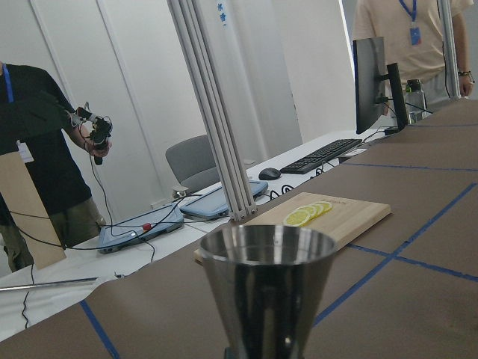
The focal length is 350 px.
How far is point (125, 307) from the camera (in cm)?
60.9
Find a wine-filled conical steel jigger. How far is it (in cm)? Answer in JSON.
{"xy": [267, 271], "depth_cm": 18.0}
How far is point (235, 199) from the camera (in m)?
0.826
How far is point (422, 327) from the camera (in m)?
0.402
